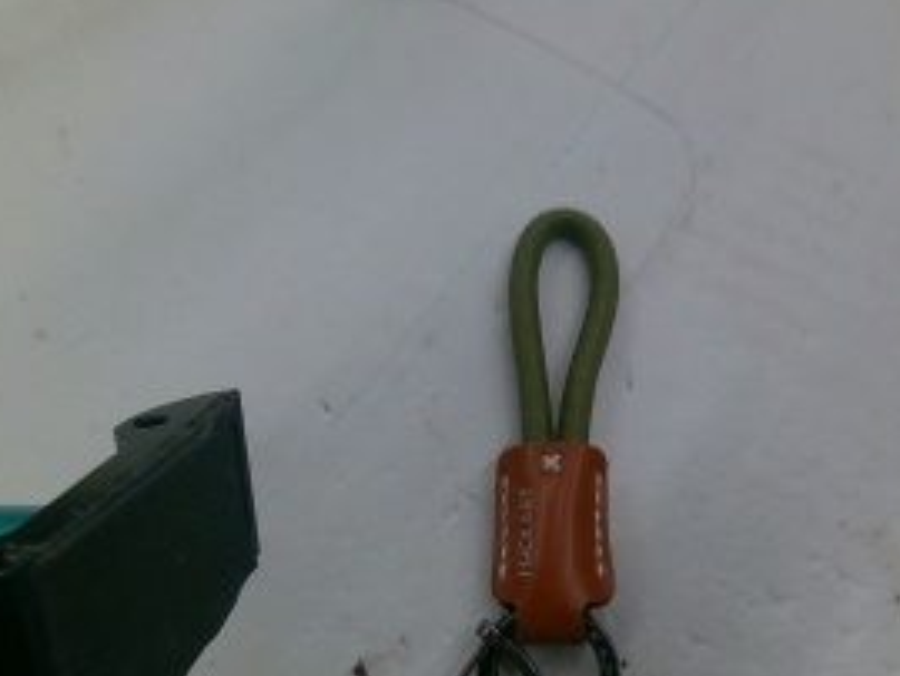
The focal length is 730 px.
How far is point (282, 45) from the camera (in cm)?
21.4
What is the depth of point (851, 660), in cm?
15.1
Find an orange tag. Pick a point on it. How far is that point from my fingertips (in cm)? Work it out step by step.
Where the fingertips would meet: pixel (587, 429), depth: about 11.4 cm
Orange tag: pixel (553, 570), depth: about 14.2 cm
Ahead = object depth - fingertip depth = 14.2 - 11.4 = 2.8 cm
Right of the fingertips: about -0.4 cm
Down from the fingertips: about 3.0 cm
Total distance = sqrt(ahead^2 + right^2 + down^2) = sqrt(2.8^2 + (-0.4)^2 + 3.0^2) = 4.1 cm
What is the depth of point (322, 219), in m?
0.189
